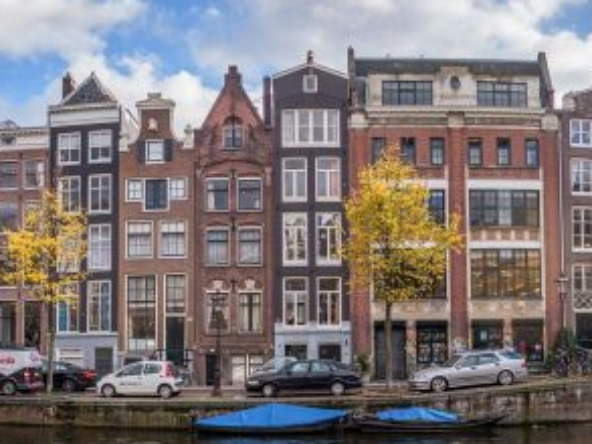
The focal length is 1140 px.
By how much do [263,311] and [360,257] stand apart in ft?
41.0

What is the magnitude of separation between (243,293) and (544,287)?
16735 mm

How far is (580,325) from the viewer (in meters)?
63.9

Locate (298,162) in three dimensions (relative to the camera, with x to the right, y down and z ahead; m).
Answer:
(0.12, -3.33, 63.96)

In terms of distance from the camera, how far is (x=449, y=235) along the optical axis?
51343mm

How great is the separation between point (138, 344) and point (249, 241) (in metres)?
8.53

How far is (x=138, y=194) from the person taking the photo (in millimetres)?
65502

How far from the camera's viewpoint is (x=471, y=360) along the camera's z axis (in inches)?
1935

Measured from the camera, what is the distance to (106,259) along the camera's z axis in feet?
216

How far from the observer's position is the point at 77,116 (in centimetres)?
6691

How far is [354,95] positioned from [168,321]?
16.4 metres

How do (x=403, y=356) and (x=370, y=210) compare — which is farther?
(x=403, y=356)

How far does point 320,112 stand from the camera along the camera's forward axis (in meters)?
64.1

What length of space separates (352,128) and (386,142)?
6.79 feet

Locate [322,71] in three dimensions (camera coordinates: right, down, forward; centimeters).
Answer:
(147, -841, 6387)

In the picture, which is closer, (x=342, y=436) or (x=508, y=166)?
(x=342, y=436)

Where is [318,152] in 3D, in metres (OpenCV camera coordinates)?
(1.25, -3.89, 63.83)

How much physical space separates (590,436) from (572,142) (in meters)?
24.4

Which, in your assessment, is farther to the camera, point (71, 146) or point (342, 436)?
point (71, 146)

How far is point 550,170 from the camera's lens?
209 ft

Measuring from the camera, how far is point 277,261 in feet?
208
